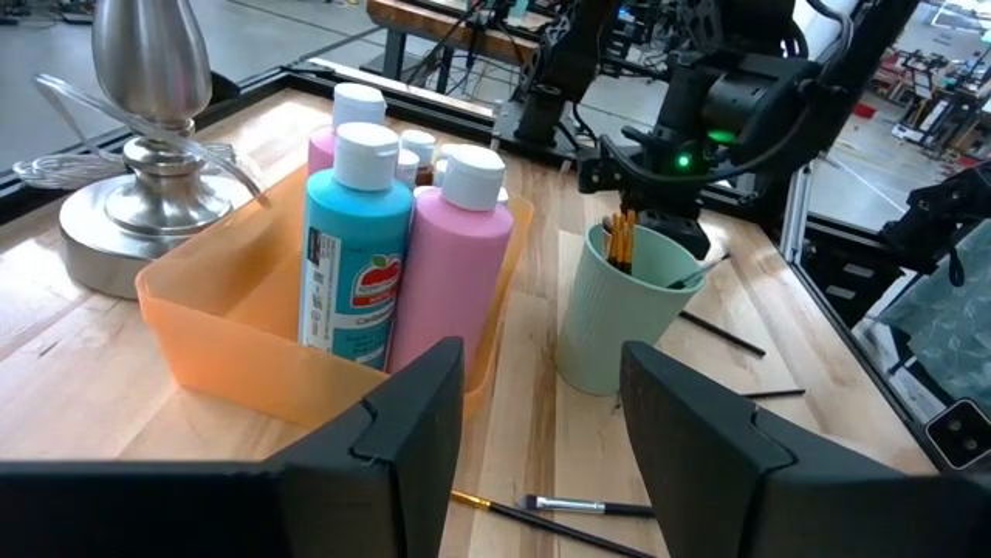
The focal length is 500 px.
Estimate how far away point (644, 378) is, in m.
0.091
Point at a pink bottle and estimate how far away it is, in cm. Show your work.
Location: (462, 222)
Endpoints: (407, 255), (499, 271)
Span in pixels = sqrt((499 - 407)^2 + (271 - 255)^2) = 93 px
Actual span ≈ 4.8 cm
Depth = focal length * actual span / span in pixels = 500 * 4.8 / 93 = 25.8 cm
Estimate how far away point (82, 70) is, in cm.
253.5
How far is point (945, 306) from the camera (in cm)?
78.3
